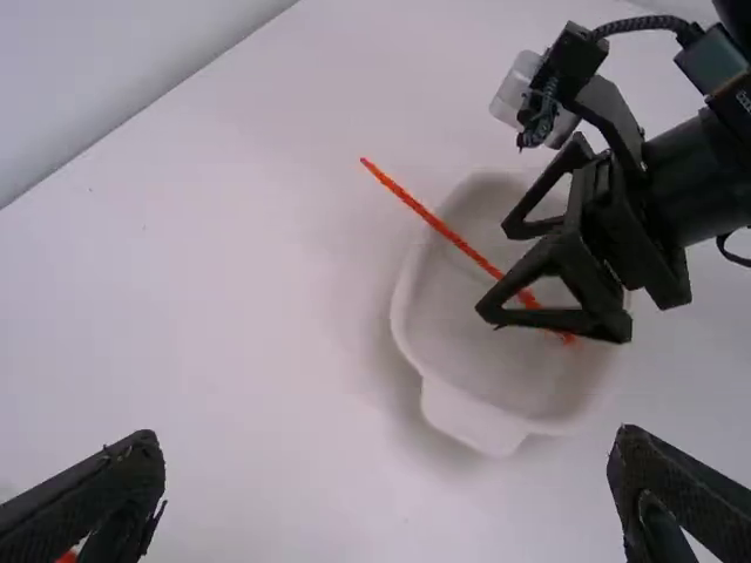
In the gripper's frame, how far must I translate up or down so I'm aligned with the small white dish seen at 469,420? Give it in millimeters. Move the gripper 104 mm down.
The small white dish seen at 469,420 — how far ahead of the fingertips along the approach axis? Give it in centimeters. Roughly 12.3 cm.
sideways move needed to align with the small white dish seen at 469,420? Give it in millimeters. Roughly 46 mm right.
